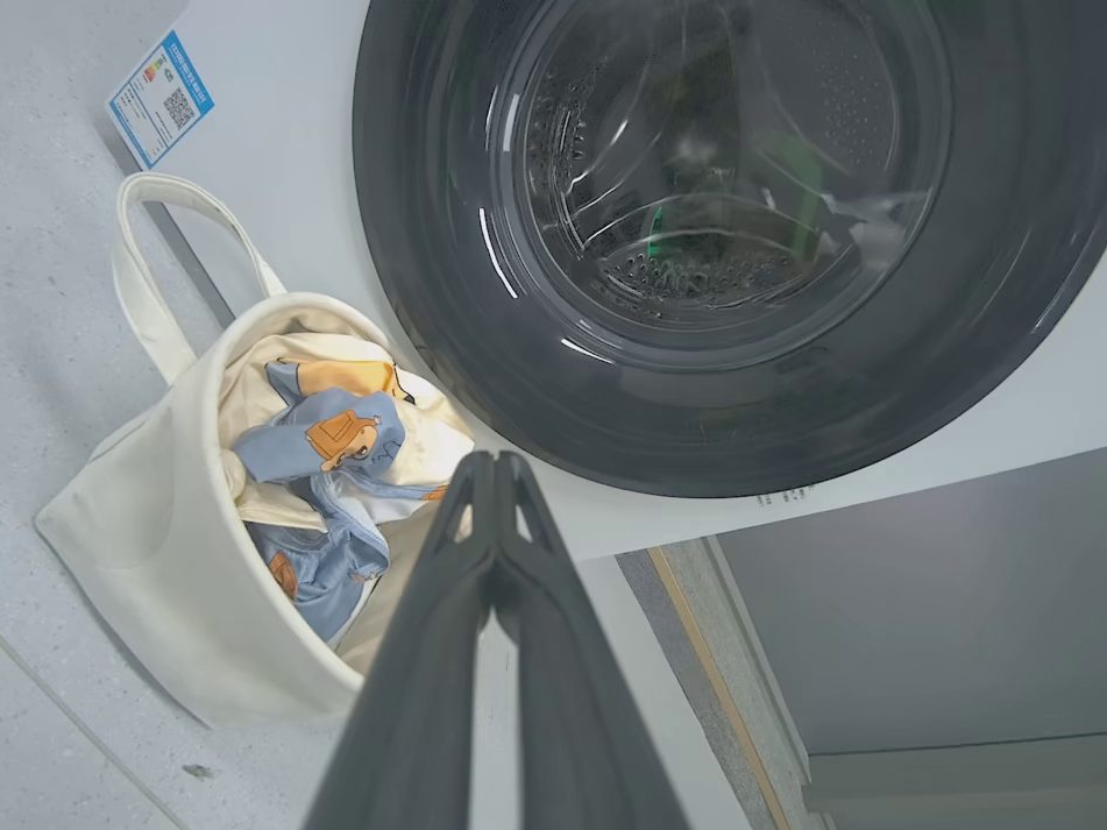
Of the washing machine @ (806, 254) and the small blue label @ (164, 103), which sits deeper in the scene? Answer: The small blue label, I'd say.
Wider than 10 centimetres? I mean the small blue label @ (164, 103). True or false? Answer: False
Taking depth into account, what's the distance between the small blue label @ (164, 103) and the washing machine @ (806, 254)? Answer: Roughly 22.1 inches.
